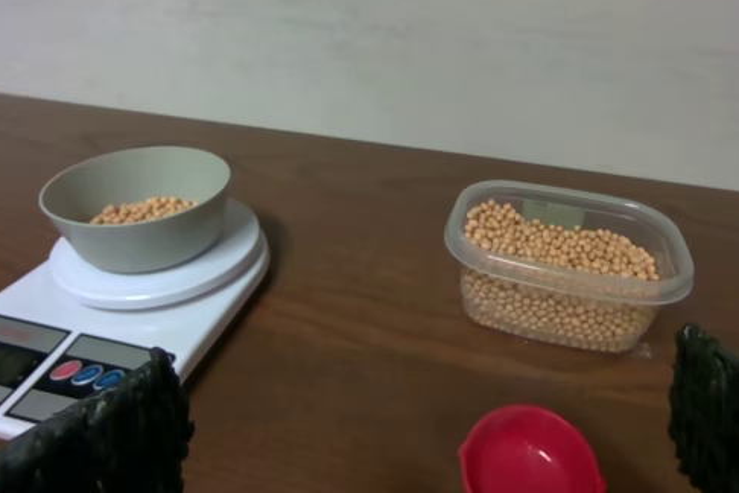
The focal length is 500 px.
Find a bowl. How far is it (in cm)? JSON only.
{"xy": [136, 174], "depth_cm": 38.4}
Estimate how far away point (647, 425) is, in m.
0.29
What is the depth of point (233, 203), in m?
0.41
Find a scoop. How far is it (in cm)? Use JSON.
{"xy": [525, 454], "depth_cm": 25.4}
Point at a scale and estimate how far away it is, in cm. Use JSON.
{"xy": [44, 347], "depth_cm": 29.2}
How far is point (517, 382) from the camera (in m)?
0.32
